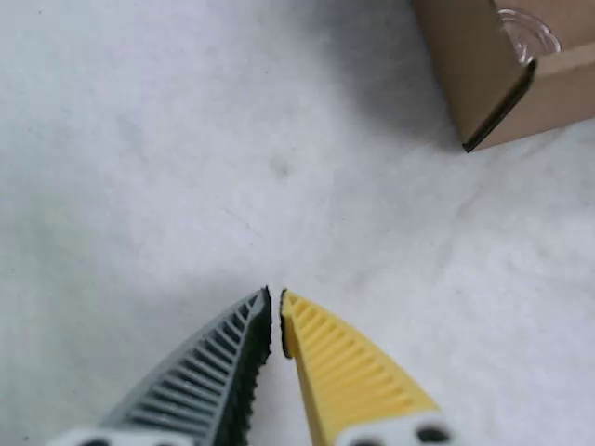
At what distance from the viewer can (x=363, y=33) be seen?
0.17 meters

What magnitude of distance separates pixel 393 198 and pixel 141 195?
0.312 ft

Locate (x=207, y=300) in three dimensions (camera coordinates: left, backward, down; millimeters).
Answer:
(34, -153, 28)

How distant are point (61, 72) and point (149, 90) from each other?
1.48 inches

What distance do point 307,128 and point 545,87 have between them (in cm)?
7.9

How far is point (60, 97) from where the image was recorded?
0.17 meters

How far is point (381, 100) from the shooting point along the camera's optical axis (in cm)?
16.0

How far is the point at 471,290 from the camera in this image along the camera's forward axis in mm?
147

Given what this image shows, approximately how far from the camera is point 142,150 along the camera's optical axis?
16.1 cm

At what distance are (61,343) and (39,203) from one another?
5.4 centimetres

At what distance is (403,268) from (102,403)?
0.391ft

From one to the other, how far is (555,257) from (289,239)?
0.307 feet

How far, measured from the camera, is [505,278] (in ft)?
0.48

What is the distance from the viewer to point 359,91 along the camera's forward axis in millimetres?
161

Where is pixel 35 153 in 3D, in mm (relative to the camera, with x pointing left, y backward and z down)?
(103, -164, -27)

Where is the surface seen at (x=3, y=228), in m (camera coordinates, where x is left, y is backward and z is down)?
(0.114, -0.161, 0.002)

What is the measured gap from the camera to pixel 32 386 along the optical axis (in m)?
0.15

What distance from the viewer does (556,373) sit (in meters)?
0.14
